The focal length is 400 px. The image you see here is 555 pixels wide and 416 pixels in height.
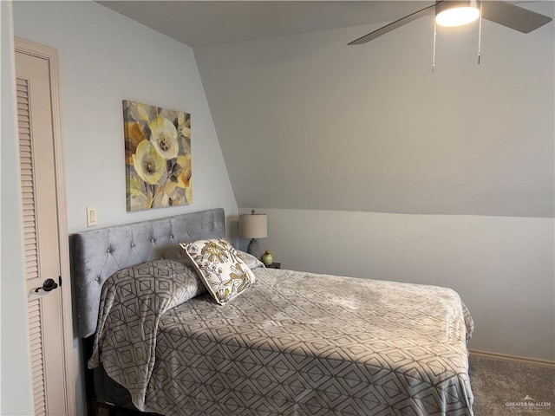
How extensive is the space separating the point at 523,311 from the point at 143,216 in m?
3.10

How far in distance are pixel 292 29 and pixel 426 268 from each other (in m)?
2.32

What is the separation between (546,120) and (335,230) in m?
1.91

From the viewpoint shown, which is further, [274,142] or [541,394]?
[274,142]

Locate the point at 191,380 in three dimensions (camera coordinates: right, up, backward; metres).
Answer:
(-0.44, -0.89, -2.04)

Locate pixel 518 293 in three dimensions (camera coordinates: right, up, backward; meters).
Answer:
(1.98, -0.70, -3.27)

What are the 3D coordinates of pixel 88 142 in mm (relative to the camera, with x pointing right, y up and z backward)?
(-1117, 388, -2352)

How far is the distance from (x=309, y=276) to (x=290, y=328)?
997mm

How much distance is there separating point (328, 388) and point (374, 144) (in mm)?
2070

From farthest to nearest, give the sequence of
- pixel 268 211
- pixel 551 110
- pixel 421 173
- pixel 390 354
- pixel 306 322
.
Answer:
1. pixel 268 211
2. pixel 421 173
3. pixel 551 110
4. pixel 306 322
5. pixel 390 354

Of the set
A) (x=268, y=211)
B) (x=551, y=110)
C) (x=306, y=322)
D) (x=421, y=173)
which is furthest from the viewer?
(x=268, y=211)

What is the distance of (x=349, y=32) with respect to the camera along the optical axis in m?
2.74

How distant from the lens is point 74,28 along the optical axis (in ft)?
7.37

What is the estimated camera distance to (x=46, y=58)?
2.07m

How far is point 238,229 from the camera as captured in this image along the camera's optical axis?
4059 millimetres

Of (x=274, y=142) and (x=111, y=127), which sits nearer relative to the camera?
(x=111, y=127)

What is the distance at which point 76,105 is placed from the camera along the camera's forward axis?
7.45 ft

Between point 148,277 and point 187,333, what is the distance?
1.48ft

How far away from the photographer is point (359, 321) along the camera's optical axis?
222 centimetres

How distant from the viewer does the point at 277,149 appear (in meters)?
3.62

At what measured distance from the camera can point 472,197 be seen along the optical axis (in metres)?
3.29

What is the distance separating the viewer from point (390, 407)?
5.63ft

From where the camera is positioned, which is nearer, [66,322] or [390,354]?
[390,354]
